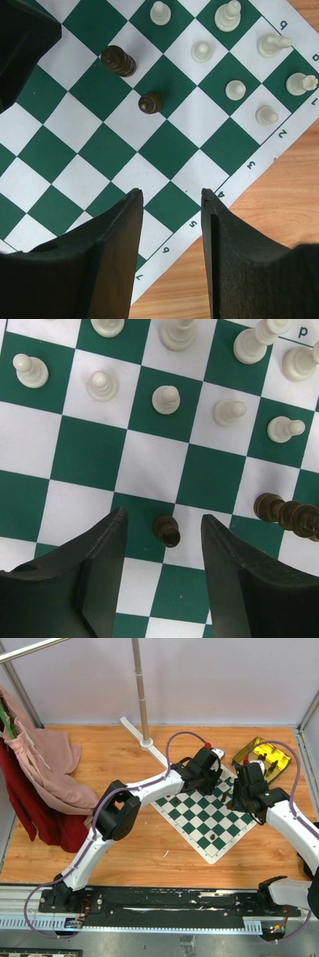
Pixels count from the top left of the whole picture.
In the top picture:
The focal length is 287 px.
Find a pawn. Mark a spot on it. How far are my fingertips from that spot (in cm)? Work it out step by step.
Where the fingertips would meet: pixel (171, 195), depth ~ 14.9 cm
Pawn: pixel (150, 103), depth ~ 20.1 cm
Forward = object depth - fingertip depth = 20.1 - 14.9 = 5.2 cm
Right of the fingertips ~ -1.7 cm
Down from the fingertips ~ -5.8 cm
Straight-line distance = sqrt(forward**2 + right**2 + down**2) = sqrt(5.2**2 + (-1.7)**2 + (-5.8)**2) = 8.0 cm
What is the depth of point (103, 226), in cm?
9.2
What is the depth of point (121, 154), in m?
0.25
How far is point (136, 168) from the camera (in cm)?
24.8
